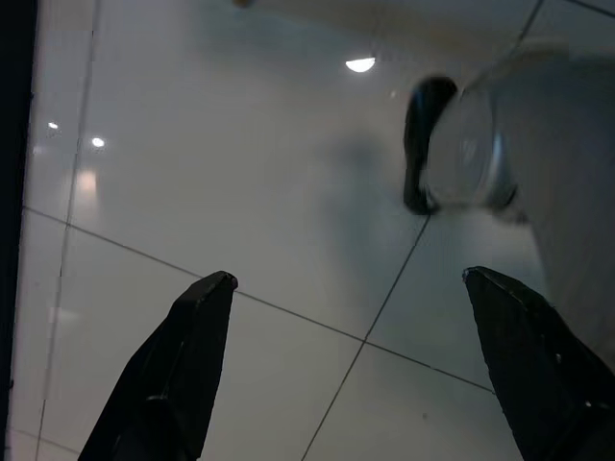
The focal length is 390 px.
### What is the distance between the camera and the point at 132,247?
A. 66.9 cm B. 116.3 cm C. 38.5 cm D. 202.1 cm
A.

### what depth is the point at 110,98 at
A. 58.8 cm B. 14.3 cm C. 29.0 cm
A.

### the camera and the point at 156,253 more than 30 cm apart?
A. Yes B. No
A.

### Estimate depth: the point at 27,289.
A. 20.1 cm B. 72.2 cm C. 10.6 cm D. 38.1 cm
B.

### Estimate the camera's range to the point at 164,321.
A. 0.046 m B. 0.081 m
B.

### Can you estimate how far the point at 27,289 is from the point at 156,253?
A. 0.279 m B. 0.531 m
A.

